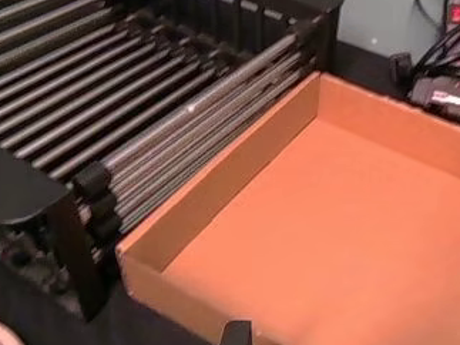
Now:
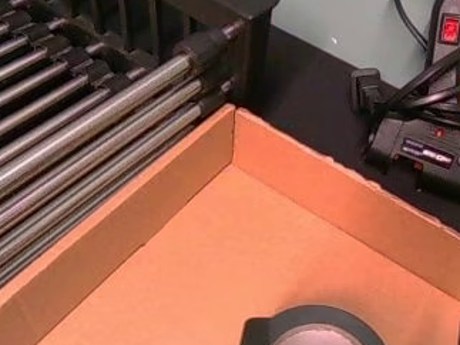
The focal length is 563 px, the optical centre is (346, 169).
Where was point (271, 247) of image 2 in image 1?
[351, 163]
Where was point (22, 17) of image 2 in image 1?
[161, 39]
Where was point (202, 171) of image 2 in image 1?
[300, 118]
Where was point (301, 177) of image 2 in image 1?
[366, 116]
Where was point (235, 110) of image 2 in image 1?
[320, 75]
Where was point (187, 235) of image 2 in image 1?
[295, 158]
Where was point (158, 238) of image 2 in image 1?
[276, 160]
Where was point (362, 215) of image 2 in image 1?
[410, 136]
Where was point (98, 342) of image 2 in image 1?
[252, 214]
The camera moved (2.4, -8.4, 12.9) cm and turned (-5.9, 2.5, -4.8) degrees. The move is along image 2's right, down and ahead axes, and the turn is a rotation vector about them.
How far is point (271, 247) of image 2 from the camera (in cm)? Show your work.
In image 1: (351, 163)
Lens distortion: small
Corrected for the turn = (351, 163) rotated by (5.9, -2.5, 4.8) degrees = (329, 104)
Disparity in y = 104 - 247 = -143 px
Pixels from centre = 104 - 169 = -65 px
Depth = (focal length × move down - pixels from centre × move ahead) / disparity = (563 × (-8.4) - (-65) × 12.9) / (-143) = (-4729.2 - (-838.5)) / (-143) = -3890.7 / (-143) = 27.2 cm
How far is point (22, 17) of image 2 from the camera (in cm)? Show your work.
In image 1: (161, 39)
Lens distortion: too large to triangulate
Depth by eye ≈ 32.8 cm
